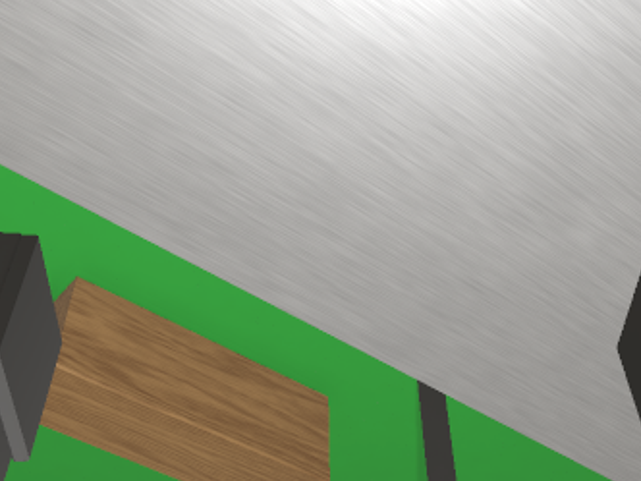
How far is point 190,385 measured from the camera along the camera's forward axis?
178.2 centimetres

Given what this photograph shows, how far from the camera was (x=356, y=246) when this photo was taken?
0.610 m

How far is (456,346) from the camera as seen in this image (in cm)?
68.1

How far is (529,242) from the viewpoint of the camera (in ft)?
1.996

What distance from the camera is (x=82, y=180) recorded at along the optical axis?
0.570 metres

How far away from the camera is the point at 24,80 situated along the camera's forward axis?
519 millimetres

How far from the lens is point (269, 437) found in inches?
72.29

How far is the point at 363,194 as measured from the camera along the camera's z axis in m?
0.579
